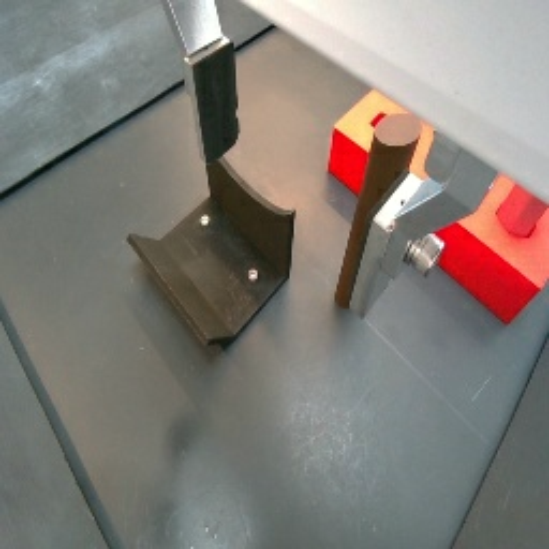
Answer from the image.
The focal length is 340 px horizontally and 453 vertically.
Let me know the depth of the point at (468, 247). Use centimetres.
~31.7cm
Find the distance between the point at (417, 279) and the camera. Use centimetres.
~34.5cm
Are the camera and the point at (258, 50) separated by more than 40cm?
Yes
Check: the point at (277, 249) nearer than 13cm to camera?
No
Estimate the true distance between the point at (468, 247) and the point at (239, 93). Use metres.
~0.335m
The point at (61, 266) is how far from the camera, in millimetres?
~347mm
